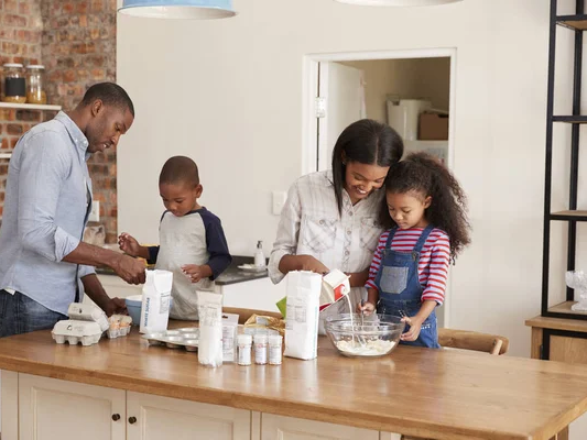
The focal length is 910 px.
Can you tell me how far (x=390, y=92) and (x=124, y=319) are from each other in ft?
13.1

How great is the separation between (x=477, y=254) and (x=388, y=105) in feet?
7.51

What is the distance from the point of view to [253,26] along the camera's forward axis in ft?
16.3

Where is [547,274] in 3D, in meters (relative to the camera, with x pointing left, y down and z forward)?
(-1.14, 0.25, 4.11)

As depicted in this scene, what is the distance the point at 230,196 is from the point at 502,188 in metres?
1.55

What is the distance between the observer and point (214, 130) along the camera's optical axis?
5.14 meters

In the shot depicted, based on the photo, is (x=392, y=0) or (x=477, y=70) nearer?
(x=392, y=0)

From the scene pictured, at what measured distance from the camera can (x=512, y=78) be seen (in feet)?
14.1

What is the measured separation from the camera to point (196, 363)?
102 inches

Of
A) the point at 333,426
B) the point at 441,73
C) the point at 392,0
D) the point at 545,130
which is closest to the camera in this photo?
the point at 333,426

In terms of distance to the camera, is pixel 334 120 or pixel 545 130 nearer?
pixel 545 130

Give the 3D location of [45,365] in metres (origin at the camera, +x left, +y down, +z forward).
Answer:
(0.70, 0.41, 2.58)

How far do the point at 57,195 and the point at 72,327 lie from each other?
0.41 metres

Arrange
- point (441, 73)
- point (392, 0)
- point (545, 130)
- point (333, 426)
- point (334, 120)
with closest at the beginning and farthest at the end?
point (333, 426)
point (392, 0)
point (545, 130)
point (334, 120)
point (441, 73)

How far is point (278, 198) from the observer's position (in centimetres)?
496

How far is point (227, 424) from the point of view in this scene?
2426mm

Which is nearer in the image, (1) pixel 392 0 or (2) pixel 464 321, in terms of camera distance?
(1) pixel 392 0

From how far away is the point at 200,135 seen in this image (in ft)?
17.0

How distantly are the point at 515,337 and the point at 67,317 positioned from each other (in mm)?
2246

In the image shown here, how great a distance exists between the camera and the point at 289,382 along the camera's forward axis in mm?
2377

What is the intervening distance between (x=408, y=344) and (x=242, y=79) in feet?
8.20

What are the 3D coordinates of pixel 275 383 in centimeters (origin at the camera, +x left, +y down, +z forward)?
(5, 42, 236)

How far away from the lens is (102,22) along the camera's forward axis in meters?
5.43
